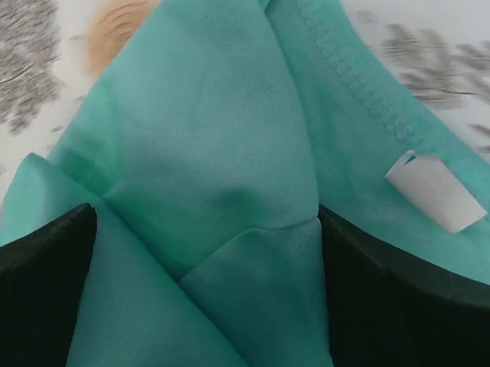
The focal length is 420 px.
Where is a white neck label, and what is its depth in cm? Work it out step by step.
Position in the image: (421, 177)
Edge pixels: (401, 157), (469, 225)
Span in pixels = sqrt((469 - 401)^2 + (225 - 157)^2) = 96 px
Physical span: about 2.8 cm
Depth = focal length * physical span / span in pixels = 420 * 2.8 / 96 = 12.2 cm
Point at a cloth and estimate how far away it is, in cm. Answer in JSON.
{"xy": [235, 118], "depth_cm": 13.2}
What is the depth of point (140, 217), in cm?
14.3
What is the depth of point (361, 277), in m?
0.097
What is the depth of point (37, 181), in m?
0.142
